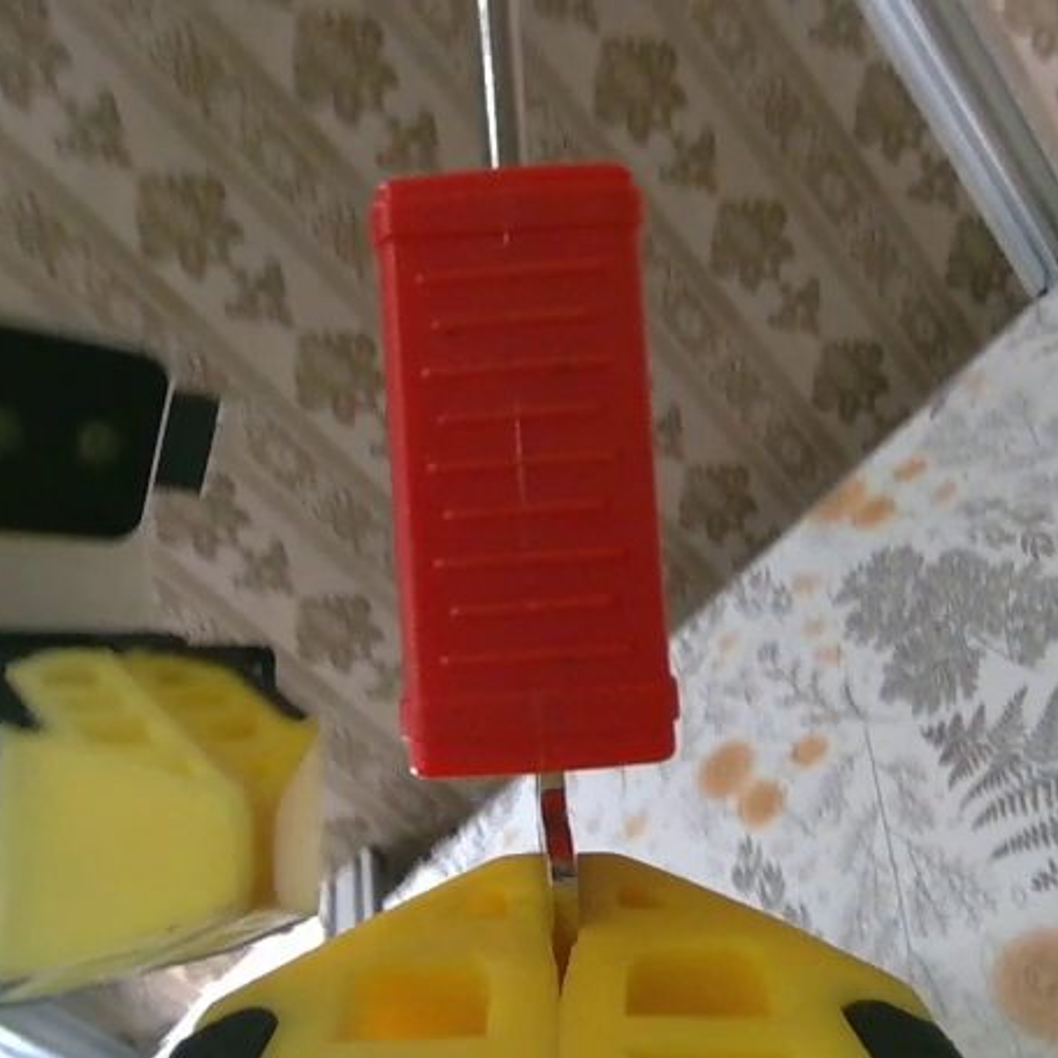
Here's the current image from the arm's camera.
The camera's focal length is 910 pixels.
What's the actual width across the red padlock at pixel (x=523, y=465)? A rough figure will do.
2 centimetres
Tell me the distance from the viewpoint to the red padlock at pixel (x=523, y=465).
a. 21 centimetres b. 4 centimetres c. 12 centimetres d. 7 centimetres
d
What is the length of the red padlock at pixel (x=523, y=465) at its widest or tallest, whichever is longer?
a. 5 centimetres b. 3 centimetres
a
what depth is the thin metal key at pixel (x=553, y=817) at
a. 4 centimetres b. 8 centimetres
b
